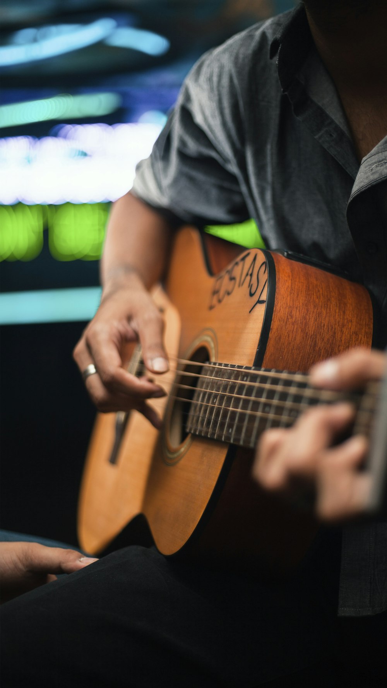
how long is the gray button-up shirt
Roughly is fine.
28 in
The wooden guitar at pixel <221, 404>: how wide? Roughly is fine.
13 in
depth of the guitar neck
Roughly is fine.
21 in
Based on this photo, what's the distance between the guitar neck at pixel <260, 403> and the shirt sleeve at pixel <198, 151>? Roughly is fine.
20 in
